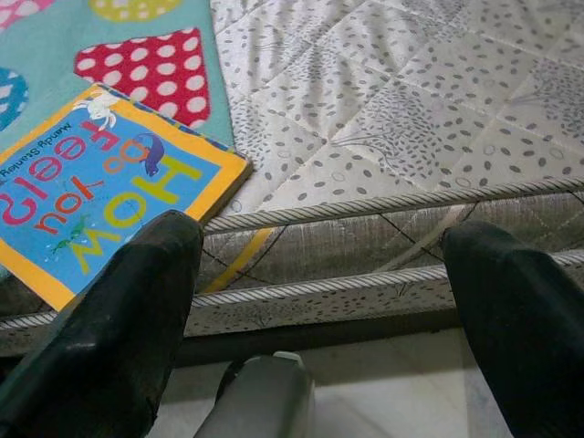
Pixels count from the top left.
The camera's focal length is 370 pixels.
Q: Judging from the image, how far is point x=102, y=123 from point x=537, y=147 (millimetres)? Return JSON.
A: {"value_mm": 379}
Q: Judging from the image, how far is point x=405, y=118 from point x=133, y=219 (millimetres)? Return JSON.
A: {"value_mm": 246}
Q: Judging from the image, how far is point x=286, y=267 from point x=232, y=158 (millimetres)? Return JSON.
A: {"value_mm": 101}
Q: How far off is point x=232, y=158 from whoever took this picture (millimetres)? Return JSON.
A: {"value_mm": 307}
